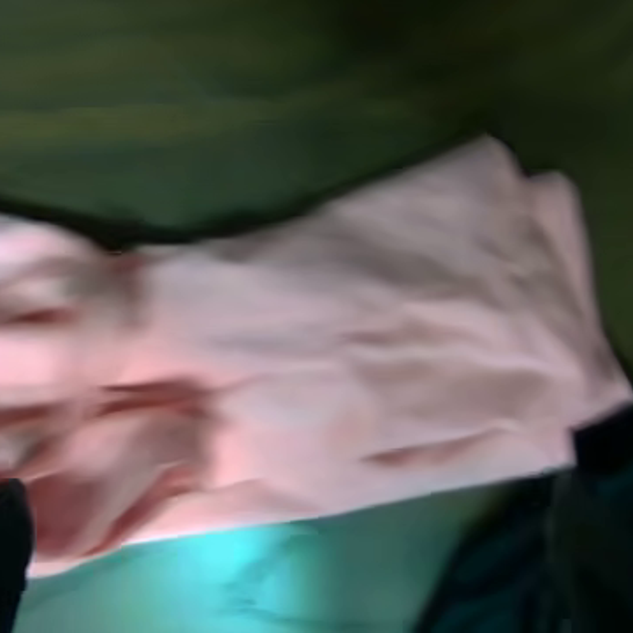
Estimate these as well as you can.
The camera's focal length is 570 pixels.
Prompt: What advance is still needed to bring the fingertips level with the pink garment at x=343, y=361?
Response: 5.5 in

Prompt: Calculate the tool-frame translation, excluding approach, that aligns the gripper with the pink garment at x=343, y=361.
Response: right 0.9 in, then down 1.8 in

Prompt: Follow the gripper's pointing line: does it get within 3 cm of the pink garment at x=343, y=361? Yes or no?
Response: no

